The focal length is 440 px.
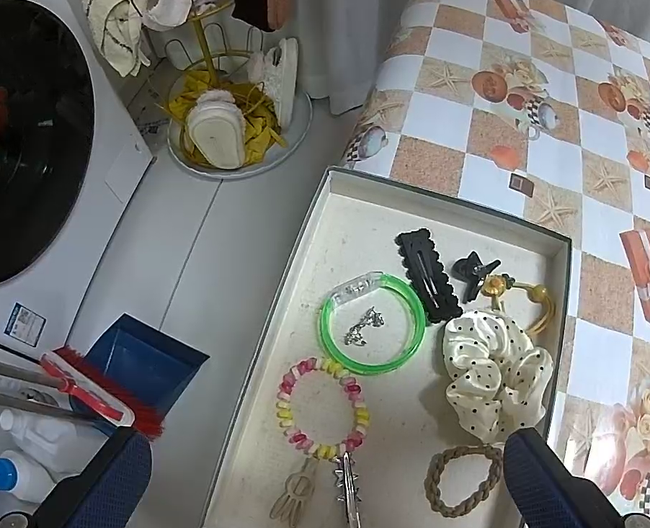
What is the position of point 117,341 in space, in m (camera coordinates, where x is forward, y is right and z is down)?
(0.914, -0.469, 0.166)

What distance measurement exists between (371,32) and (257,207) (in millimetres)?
503

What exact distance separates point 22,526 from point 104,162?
981mm

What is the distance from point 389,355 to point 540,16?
543 mm

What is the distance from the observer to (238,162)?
1.05 metres

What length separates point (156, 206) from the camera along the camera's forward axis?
1.07 meters

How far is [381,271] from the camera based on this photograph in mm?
350

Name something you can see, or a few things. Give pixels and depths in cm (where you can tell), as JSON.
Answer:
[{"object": "black scalloped clip", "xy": [426, 274], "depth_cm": 34.2}, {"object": "pink-and-yellow bead bracelet", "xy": [282, 410]}, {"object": "polka-dot scrunchie", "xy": [495, 372], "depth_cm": 28.2}, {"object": "blue dustpan", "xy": [132, 368], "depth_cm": 88.9}, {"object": "green bangle", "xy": [419, 319]}, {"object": "brown braided tie", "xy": [457, 511]}]

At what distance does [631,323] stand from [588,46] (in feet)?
1.34

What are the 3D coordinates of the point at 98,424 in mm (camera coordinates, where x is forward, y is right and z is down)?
(740, -441, 302)

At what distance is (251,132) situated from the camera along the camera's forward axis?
1.11 meters

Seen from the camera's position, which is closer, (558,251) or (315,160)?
(558,251)

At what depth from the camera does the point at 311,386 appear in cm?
31.5

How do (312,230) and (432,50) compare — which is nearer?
(312,230)

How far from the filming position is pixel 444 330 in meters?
0.33

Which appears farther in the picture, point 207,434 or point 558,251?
point 207,434

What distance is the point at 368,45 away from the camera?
96.9 centimetres

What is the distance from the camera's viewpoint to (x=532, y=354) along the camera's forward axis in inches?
11.22
